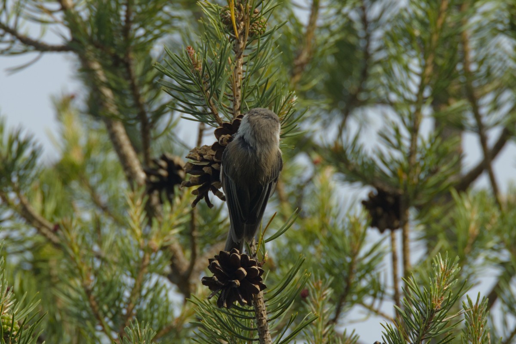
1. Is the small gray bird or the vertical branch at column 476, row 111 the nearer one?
small gray bird
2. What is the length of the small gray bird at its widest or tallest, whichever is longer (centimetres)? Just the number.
10.8
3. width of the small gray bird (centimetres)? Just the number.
4.3
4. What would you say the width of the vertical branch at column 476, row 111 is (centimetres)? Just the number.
0.8
